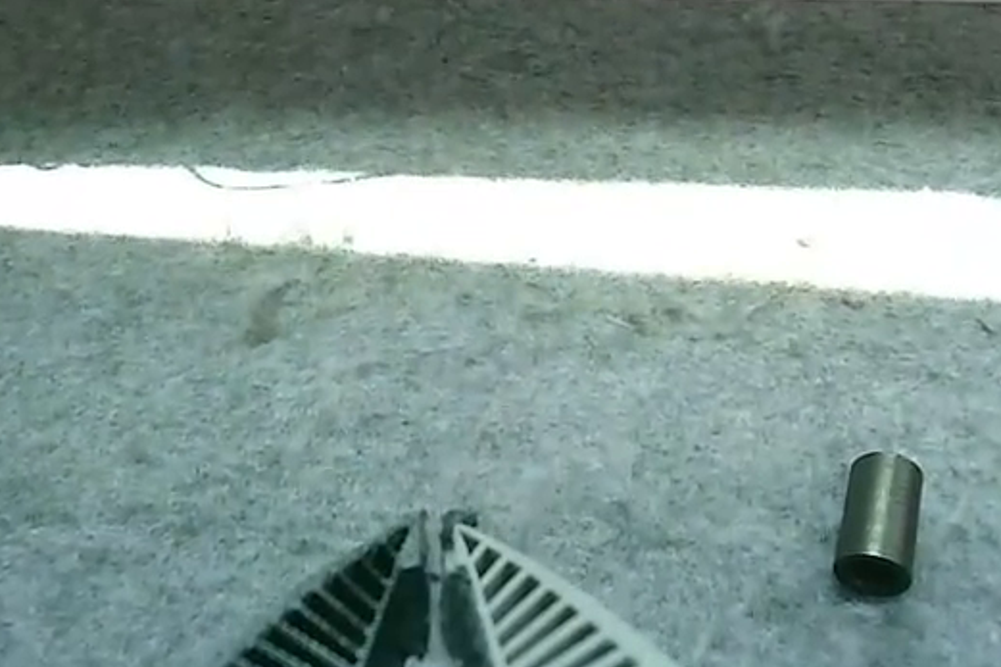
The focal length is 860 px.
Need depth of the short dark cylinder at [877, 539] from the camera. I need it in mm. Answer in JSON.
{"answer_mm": 212}
